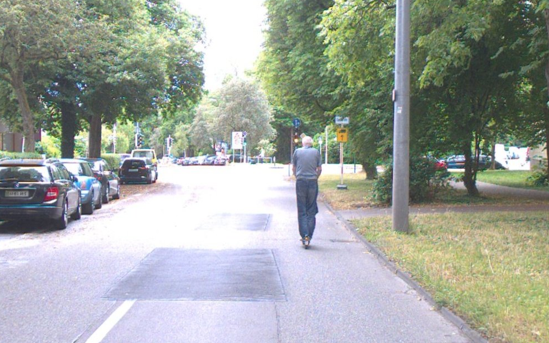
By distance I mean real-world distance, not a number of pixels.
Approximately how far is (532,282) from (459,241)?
17.3 ft

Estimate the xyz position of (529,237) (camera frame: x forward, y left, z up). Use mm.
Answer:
(16226, -4598, -1140)

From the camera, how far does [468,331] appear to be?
26.7ft

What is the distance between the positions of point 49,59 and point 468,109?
594 inches

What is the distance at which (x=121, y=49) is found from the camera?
34620 millimetres

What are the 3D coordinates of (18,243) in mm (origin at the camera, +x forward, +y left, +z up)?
(16002, 4576, -1235)

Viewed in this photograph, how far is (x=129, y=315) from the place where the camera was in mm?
8807

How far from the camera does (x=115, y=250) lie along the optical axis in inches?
590

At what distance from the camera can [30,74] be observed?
3668cm

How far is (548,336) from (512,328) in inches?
11.2

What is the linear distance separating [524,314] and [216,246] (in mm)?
8263

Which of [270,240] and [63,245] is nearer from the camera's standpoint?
[63,245]

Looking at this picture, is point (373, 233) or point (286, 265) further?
point (373, 233)

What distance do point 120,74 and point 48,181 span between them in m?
18.4

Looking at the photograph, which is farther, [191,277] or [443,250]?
[443,250]

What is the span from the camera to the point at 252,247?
618 inches

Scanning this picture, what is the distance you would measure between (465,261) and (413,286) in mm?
1138

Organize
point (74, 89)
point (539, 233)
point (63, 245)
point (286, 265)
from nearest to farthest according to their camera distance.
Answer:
point (286, 265) → point (63, 245) → point (539, 233) → point (74, 89)

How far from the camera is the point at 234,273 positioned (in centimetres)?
1192

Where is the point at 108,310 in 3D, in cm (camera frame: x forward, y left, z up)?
(907, 167, -134)

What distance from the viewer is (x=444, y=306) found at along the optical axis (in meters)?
9.31

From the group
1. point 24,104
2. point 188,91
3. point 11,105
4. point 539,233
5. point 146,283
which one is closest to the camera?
point 146,283

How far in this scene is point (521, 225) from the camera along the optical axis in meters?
18.8
